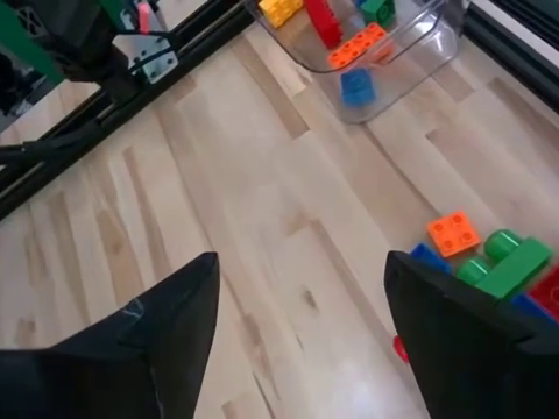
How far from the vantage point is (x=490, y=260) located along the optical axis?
308 mm

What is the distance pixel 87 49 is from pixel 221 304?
338mm

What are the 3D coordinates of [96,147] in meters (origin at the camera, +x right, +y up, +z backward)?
(-0.277, 0.094, -0.567)

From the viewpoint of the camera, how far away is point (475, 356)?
0.226ft

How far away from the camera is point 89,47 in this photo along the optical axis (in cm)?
44.3

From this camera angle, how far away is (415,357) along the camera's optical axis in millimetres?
91

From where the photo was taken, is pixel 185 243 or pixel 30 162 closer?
pixel 185 243

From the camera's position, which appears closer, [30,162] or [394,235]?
[394,235]

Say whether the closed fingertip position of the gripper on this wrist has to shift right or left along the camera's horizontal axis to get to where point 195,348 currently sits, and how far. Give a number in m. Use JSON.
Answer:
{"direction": "left", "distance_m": 0.027}

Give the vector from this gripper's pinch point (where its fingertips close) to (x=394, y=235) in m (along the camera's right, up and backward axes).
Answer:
(0.097, -0.007, -0.245)

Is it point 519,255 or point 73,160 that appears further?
point 73,160

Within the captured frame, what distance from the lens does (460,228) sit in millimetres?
315

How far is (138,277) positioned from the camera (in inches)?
17.93

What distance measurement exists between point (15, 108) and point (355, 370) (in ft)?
8.469

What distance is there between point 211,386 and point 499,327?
363mm

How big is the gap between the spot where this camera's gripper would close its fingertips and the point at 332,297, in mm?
260

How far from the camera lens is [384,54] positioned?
1.370ft

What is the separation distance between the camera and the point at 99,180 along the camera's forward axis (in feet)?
1.768

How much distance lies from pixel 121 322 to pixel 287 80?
0.437 metres

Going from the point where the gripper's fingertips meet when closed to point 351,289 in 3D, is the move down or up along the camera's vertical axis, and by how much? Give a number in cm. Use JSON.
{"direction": "down", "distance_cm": 5.7}

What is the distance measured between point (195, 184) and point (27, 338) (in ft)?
1.013

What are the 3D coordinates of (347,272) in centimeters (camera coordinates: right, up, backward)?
(6.4, -6.0, -35.9)

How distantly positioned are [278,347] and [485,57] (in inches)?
13.75

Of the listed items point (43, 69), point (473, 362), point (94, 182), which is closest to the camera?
point (473, 362)

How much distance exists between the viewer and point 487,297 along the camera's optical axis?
7.7 cm

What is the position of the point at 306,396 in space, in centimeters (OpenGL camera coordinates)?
(2.4, -16.7, -33.8)

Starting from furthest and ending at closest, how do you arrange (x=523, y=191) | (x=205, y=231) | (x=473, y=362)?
(x=205, y=231)
(x=523, y=191)
(x=473, y=362)
